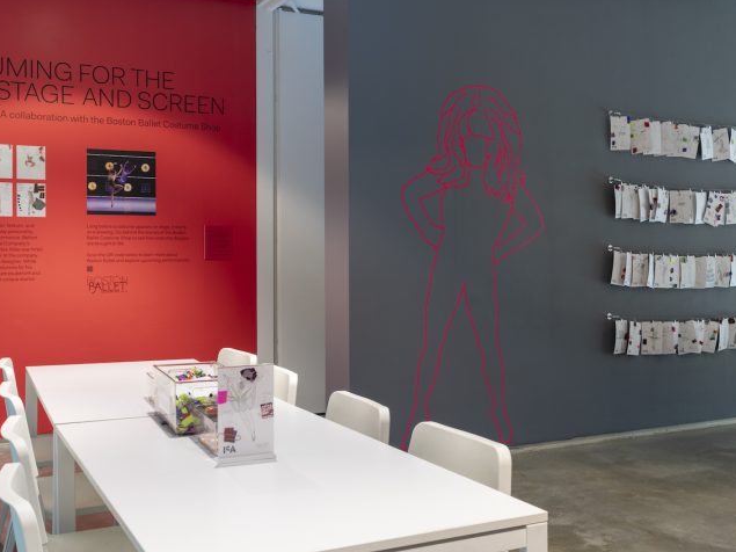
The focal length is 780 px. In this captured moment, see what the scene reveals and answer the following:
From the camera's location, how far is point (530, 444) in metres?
5.15

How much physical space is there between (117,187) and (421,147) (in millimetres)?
2133

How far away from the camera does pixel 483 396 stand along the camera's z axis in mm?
4932

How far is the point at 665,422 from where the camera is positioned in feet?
18.8

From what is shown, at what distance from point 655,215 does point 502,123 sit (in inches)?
53.3

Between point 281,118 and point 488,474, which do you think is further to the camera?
point 281,118

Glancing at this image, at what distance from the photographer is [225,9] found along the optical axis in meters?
5.63

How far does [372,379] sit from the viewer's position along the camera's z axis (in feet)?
14.8

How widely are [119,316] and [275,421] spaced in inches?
123

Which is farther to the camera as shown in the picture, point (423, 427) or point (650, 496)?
point (650, 496)

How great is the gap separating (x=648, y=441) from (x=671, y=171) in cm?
190

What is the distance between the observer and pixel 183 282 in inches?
218

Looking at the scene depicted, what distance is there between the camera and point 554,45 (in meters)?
5.18

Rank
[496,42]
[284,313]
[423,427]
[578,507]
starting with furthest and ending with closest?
[284,313]
[496,42]
[578,507]
[423,427]

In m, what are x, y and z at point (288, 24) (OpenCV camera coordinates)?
(-0.61, -1.90, 5.87)

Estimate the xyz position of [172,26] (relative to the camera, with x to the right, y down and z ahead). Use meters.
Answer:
(-1.39, -1.78, 5.46)

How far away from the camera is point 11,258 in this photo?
496cm

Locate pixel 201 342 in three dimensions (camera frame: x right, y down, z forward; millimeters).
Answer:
(-1210, 483, 5592)

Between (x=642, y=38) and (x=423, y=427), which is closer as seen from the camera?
(x=423, y=427)

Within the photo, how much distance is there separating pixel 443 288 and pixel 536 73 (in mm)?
1553

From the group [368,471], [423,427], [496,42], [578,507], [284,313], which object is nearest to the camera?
[368,471]

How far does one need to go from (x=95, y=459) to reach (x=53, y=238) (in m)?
3.48

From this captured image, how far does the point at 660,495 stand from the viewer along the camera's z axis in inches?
167
